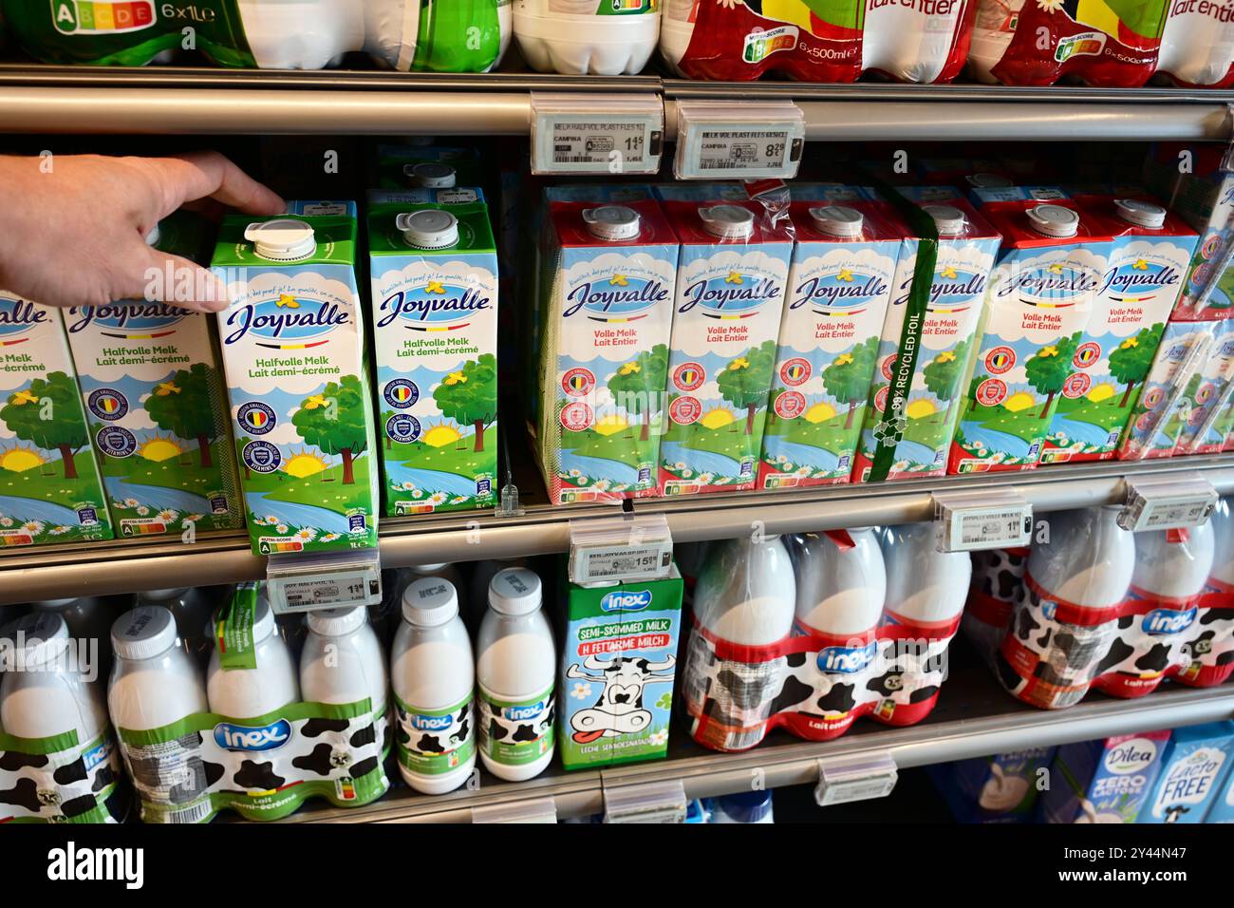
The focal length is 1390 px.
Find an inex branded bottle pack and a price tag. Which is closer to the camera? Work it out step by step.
Inex branded bottle pack: pixel (821, 633), depth ≈ 101.8 cm
Price tag: pixel (596, 134), depth ≈ 76.6 cm
Comparison: 76.6 < 101.8
Closer: price tag
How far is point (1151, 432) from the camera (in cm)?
100.2
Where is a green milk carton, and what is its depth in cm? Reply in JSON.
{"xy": [300, 379], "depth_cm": 79.0}
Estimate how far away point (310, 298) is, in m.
0.773
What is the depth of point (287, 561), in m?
0.849
